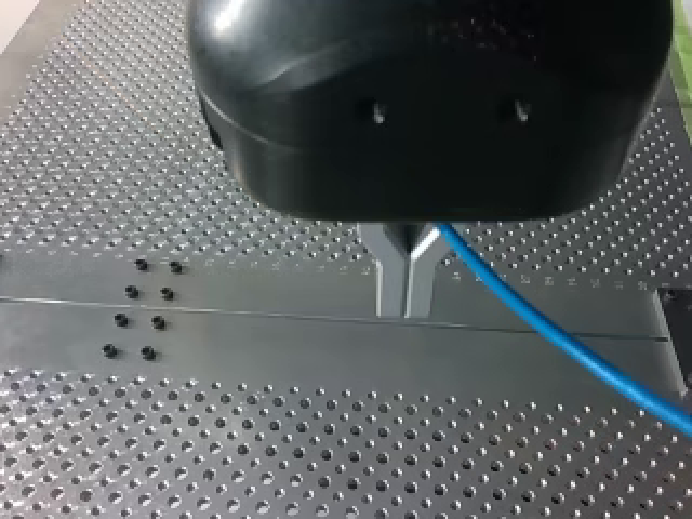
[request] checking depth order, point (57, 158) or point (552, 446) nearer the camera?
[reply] point (552, 446)
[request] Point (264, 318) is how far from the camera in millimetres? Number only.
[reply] 543
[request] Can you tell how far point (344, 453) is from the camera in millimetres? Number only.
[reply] 465
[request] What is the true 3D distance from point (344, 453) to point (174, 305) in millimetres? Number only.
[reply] 194
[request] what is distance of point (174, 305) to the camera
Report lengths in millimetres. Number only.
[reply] 551
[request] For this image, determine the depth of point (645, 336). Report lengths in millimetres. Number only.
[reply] 533
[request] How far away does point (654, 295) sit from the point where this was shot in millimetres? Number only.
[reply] 560
